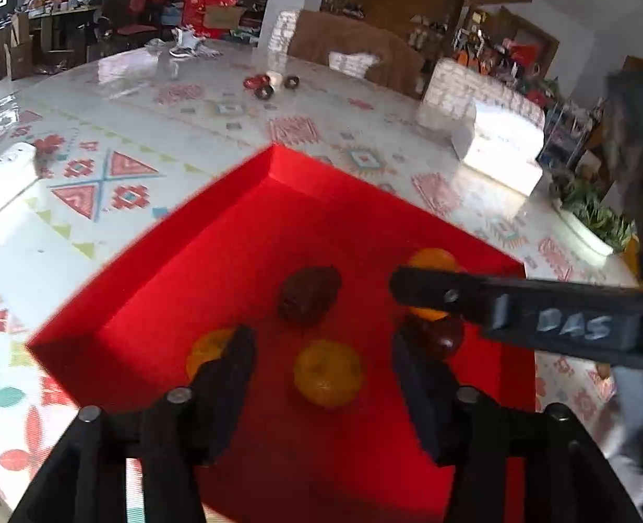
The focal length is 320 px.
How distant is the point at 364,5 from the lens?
2.931 m

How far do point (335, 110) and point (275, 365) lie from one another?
40.9cm

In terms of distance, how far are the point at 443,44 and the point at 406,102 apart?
7.975 feet

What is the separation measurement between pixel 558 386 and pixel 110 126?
1.658 ft

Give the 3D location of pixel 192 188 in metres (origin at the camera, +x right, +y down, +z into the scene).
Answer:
(-0.105, -0.058, 0.242)

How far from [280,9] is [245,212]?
103.59 inches

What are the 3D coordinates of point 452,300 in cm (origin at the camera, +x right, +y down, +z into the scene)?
(5.6, 1.7, 12.8)

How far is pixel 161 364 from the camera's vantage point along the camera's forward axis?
0.461ft

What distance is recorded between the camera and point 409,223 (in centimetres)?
25.0

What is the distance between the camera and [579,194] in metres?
0.425

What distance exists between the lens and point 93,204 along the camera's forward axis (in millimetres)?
201

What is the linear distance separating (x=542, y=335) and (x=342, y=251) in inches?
6.64

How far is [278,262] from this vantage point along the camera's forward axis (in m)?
0.210

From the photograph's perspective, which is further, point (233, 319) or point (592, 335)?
point (233, 319)

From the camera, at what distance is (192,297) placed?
0.173 m

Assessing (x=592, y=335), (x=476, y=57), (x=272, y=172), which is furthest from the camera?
(x=476, y=57)

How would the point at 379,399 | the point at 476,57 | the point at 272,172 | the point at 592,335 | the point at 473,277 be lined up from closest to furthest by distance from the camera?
the point at 592,335, the point at 473,277, the point at 379,399, the point at 272,172, the point at 476,57

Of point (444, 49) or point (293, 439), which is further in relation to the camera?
point (444, 49)

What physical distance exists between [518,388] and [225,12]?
114.26 inches

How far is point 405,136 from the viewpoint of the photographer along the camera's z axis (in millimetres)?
452

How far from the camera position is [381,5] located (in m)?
2.950

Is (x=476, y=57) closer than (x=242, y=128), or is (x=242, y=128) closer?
(x=242, y=128)

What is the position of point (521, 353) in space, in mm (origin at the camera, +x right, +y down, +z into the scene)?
(130, 62, 175)
